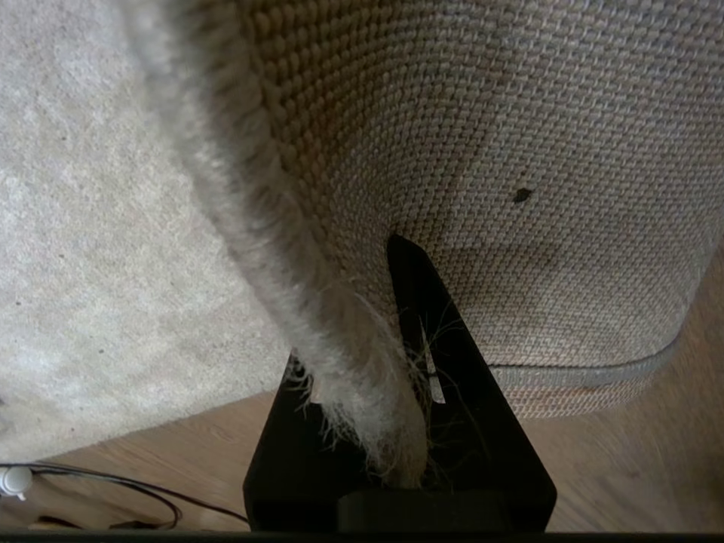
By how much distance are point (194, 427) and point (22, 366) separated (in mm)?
194

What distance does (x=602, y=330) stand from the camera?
0.179 m

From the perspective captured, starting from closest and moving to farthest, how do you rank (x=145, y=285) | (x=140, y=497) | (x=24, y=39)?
(x=24, y=39), (x=145, y=285), (x=140, y=497)

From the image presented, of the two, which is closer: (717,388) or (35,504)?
(717,388)

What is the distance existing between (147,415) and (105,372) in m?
0.086

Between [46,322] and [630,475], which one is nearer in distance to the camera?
[46,322]

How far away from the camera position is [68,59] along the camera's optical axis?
0.249 meters

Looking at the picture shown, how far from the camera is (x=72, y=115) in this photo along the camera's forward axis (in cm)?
27.2

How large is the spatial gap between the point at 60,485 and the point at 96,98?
766 mm

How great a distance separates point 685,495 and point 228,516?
0.637 meters

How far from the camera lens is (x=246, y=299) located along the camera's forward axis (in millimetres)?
379

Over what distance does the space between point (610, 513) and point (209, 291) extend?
53.5 centimetres

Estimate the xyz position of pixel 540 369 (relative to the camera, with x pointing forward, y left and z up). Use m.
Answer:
(0.182, -0.064, -0.035)

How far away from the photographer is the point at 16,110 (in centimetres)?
27.3

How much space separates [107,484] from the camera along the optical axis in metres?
0.750

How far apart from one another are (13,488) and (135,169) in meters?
0.720

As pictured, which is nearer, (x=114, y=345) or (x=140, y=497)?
(x=114, y=345)

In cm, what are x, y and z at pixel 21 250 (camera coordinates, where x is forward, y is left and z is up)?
(36.1, 26.2, 1.7)

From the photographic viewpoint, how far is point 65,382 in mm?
510

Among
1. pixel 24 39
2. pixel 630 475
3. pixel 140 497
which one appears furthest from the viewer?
pixel 140 497

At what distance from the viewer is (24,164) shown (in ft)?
0.986

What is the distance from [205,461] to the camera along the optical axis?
63.3cm

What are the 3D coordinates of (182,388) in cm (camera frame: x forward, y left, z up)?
(48.7, 18.3, -11.9)
